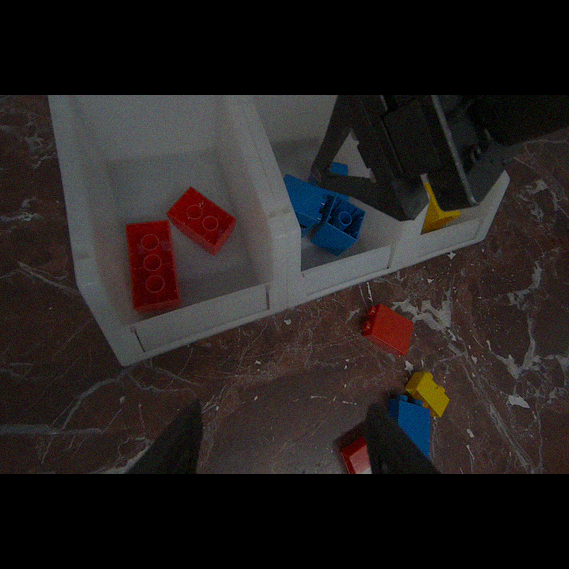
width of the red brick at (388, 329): 44mm
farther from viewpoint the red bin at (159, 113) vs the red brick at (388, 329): the red brick
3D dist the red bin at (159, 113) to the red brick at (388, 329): 263mm
